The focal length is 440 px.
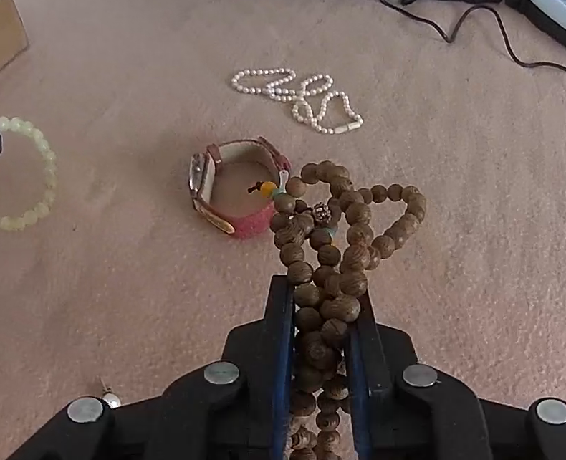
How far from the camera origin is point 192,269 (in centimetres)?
23.2

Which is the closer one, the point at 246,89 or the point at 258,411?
the point at 258,411

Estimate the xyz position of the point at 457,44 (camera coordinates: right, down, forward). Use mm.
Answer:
(151, -159, 335)

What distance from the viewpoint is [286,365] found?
0.283 ft

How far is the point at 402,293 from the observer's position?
221 mm

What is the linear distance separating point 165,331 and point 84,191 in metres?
0.109

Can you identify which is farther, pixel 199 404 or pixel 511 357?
pixel 511 357

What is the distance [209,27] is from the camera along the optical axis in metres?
0.347

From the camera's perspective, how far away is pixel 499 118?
287 mm

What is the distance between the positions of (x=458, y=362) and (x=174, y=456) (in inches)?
6.90

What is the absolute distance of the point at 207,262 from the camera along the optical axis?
233 millimetres

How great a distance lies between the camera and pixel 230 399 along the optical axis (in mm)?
77

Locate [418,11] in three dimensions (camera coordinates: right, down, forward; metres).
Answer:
(0.126, -0.202, 0.362)

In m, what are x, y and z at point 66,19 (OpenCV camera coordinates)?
(-0.222, -0.203, 0.368)

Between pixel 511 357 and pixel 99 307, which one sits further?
pixel 99 307

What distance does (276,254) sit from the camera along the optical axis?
23.5 centimetres

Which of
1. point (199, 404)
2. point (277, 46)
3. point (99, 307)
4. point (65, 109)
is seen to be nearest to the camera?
point (199, 404)

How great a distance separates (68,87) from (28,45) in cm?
10.3

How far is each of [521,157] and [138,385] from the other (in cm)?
27.3

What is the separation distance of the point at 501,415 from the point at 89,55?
38.2 cm

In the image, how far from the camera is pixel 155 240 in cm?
24.0

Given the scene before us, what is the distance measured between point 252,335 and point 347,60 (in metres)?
0.278

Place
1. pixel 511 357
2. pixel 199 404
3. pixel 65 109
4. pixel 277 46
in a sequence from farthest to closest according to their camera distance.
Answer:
pixel 277 46 → pixel 65 109 → pixel 511 357 → pixel 199 404
